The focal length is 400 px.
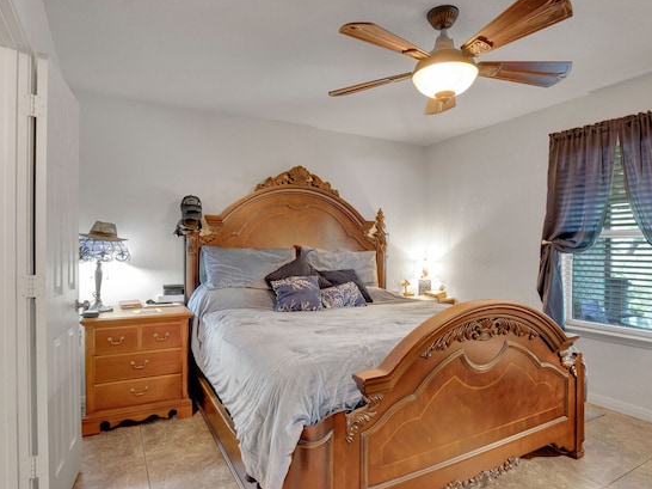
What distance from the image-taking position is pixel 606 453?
2.47 metres

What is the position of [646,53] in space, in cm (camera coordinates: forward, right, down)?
(262, 215, -128)

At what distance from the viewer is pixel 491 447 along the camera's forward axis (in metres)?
2.04

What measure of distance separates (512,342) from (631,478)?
1.03 metres

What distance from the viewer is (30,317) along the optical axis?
1.64 meters

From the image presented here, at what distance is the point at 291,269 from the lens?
3439 mm

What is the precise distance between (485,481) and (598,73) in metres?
2.90

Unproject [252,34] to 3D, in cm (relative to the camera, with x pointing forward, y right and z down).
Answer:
(245, -45, -128)

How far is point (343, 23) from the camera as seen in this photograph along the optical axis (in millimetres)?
2325

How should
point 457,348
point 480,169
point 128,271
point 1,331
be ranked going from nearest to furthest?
point 1,331 → point 457,348 → point 128,271 → point 480,169

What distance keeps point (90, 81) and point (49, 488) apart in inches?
110

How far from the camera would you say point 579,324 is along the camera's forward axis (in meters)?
3.46

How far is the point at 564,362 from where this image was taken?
2.35 meters

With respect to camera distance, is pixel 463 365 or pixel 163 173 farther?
pixel 163 173

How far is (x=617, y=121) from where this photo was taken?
3.09 metres

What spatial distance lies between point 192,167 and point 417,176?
2680 mm

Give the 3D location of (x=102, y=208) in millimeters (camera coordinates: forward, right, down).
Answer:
(3438, -1885, -302)

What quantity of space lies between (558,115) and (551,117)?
0.07m

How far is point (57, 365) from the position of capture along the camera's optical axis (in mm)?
1908

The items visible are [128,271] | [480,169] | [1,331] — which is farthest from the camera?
[480,169]

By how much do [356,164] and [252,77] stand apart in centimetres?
181

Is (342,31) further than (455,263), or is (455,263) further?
(455,263)

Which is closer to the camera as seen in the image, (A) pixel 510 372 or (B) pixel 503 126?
(A) pixel 510 372
